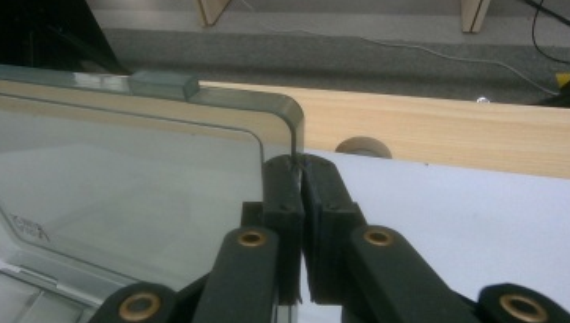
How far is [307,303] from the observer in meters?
0.216

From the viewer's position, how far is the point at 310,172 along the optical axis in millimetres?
94

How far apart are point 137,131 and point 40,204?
98mm

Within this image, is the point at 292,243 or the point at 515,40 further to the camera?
the point at 515,40

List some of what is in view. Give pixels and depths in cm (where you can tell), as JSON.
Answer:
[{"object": "small round disc", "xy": [358, 148]}, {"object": "lid", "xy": [129, 175], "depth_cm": 16.2}]

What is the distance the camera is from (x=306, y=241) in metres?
0.084

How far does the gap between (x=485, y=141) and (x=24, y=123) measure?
33.6cm

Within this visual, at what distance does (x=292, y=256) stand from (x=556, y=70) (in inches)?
62.75

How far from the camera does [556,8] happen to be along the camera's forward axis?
1.510 metres

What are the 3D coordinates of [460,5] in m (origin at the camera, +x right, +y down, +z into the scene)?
(0.816, -0.728, 1.629)

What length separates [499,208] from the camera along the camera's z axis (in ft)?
0.794

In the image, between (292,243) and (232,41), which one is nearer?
(292,243)

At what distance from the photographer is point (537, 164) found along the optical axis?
0.935 ft

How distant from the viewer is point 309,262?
0.266ft

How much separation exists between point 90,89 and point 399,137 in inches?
10.21

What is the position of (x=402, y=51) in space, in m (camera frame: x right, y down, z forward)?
(0.490, -0.464, 1.461)

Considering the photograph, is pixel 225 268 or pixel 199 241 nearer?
pixel 225 268

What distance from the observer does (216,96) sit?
0.364ft
